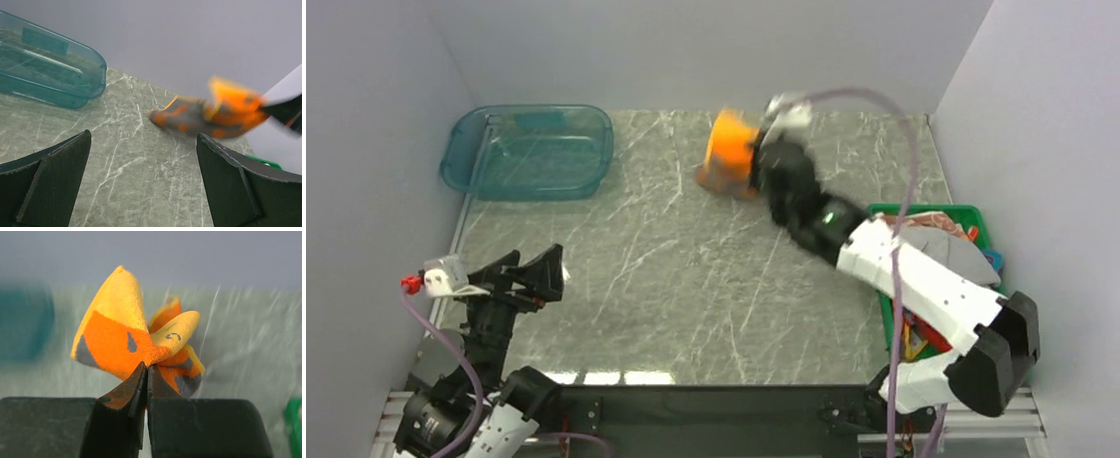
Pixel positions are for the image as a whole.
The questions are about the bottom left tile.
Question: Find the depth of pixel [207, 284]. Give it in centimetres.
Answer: That's 56.0 centimetres.

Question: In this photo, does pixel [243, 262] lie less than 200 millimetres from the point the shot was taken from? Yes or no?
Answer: no

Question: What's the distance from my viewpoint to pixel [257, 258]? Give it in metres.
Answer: Its depth is about 0.467 metres.

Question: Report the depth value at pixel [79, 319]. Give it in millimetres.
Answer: 587 millimetres.

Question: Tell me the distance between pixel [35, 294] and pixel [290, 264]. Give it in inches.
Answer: I get 28.0 inches.

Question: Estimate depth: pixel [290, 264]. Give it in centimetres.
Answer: The depth is 47.6 centimetres.

